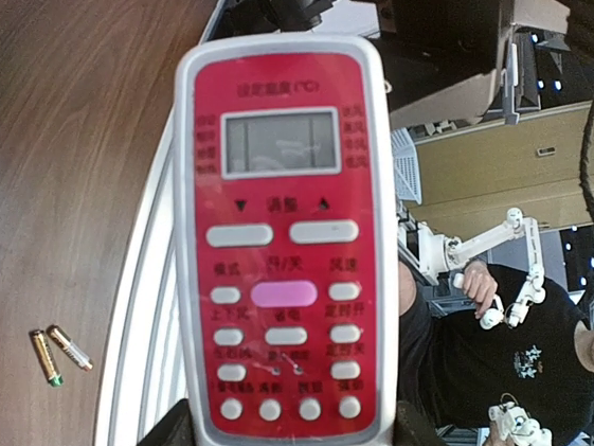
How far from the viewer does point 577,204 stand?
2.13 metres

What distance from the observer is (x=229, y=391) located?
0.08m

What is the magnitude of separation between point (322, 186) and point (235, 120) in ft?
0.08

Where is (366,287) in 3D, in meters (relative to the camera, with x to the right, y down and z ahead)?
(0.016, 0.015, 0.079)

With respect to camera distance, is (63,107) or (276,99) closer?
(276,99)

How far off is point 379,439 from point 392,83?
10.6 centimetres

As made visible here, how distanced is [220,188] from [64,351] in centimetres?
23.8

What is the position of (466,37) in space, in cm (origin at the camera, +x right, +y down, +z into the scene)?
(6.1, -6.7, 10.7)

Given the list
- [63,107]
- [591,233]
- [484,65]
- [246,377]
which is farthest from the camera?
[591,233]

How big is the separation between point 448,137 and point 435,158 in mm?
246

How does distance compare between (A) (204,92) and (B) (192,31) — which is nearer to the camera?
(A) (204,92)

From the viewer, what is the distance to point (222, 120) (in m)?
0.08

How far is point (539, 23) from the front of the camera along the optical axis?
0.10 meters

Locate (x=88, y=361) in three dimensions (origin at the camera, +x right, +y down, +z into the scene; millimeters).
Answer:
(-164, 108, 232)

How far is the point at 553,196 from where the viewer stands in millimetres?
2148

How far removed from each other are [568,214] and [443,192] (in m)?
1.06

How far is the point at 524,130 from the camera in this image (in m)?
2.46

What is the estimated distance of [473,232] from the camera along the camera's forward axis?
243.3cm

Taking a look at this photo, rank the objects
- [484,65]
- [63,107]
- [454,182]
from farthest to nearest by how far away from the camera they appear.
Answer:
[454,182] → [63,107] → [484,65]

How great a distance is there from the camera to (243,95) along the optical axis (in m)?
0.08

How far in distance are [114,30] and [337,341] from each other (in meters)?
0.37

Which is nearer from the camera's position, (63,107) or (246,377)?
(246,377)

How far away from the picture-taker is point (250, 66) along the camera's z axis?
0.08 metres
